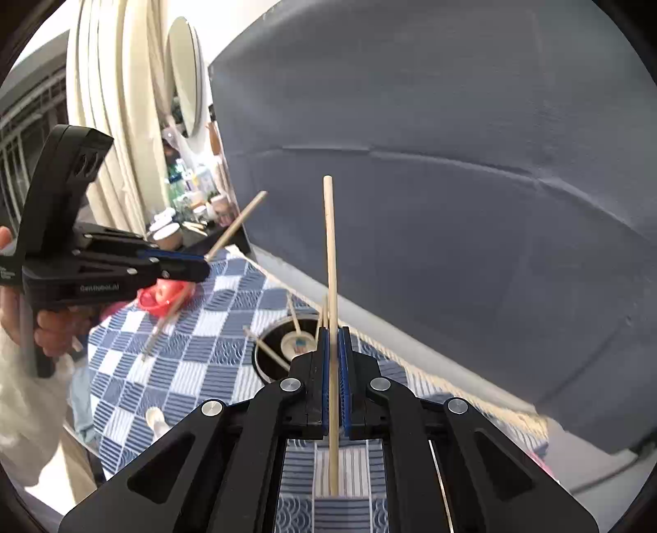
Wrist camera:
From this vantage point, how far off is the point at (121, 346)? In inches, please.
The depth is 18.9 in.

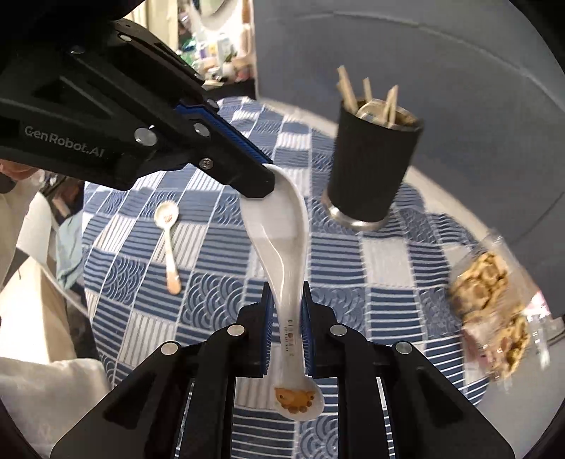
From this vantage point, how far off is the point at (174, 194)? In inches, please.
The depth is 14.1 in.

